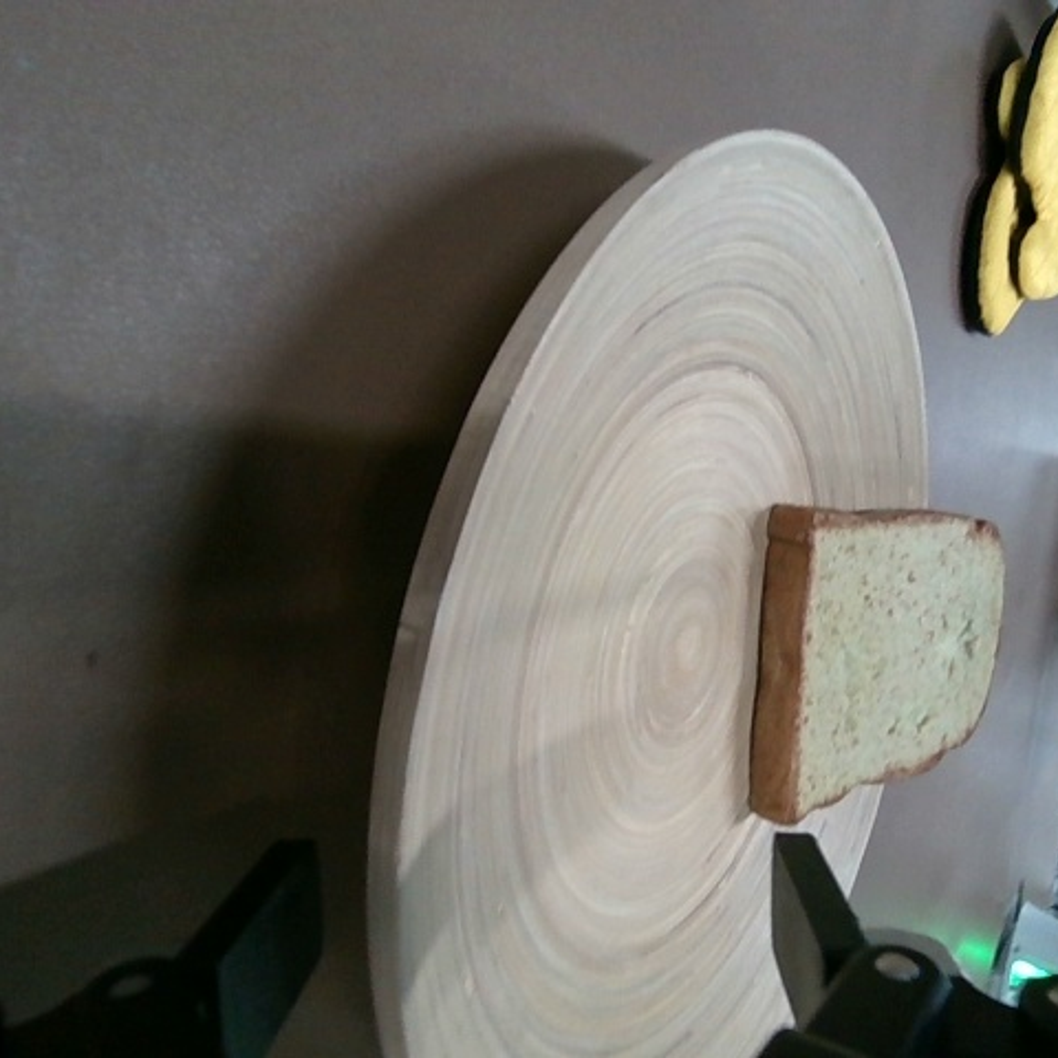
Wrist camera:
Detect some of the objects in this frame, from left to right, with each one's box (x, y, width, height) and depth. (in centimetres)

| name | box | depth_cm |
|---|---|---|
| round wooden board | [368, 132, 558, 924] | 22.9 |
| bread slice | [749, 505, 256, 319] | 32.9 |
| yellow sponge | [965, 60, 60, 275] | 53.1 |

